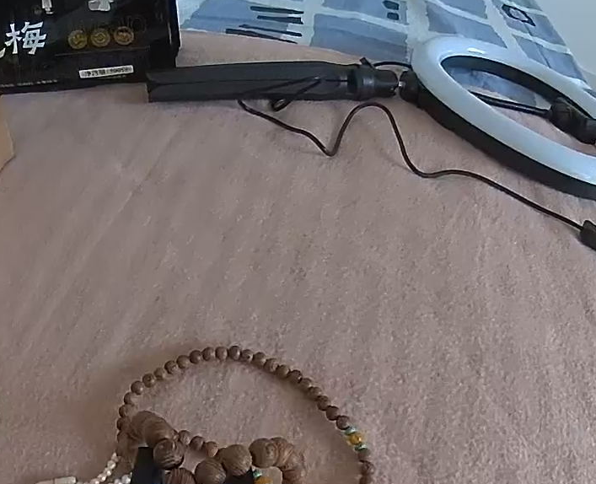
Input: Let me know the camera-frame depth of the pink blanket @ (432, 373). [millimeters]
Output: 257 millimeters
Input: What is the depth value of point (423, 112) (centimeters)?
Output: 44.3 centimeters
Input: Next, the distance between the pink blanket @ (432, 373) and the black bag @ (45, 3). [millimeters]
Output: 396 millimeters
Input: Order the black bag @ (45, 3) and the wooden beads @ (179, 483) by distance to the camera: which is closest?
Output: the wooden beads
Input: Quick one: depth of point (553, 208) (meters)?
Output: 0.378 meters
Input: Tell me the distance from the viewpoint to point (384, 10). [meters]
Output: 0.667 meters
